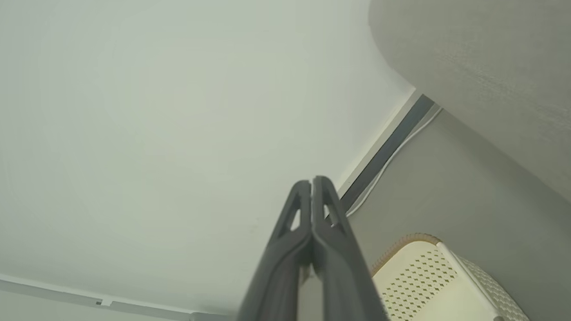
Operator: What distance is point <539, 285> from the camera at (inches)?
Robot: Roughly 16.4 in from the viewpoint.
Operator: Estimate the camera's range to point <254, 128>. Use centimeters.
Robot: It's about 73.3 cm away.
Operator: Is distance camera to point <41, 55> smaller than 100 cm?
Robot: yes
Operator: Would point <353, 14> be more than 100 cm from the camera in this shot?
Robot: no
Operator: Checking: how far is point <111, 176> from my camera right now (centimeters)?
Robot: 74.4 cm from the camera.
